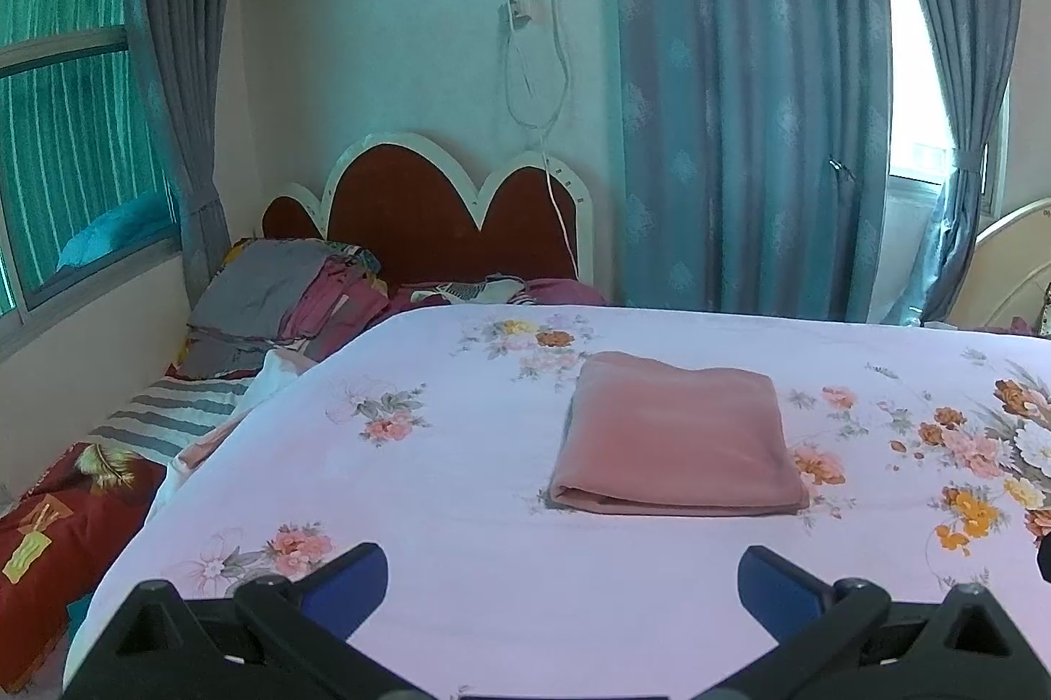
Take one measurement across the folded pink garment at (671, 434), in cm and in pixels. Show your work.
Real size: about 23.4 cm
Endpoints: (564, 431), (784, 439)
Size in the image = sqrt((784 - 564)^2 + (439 - 431)^2) = 220 px
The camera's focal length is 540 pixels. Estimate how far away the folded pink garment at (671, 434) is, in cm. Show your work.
Distance = focal length * real size / size in the image = 540 * 23.4 / 220 = 57.4 cm
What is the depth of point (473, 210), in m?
1.757
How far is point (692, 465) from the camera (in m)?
0.507
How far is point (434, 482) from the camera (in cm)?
54.0
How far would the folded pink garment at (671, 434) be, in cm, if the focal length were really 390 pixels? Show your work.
Distance = focal length * real size / size in the image = 390 * 23.4 / 220 = 41.5 cm
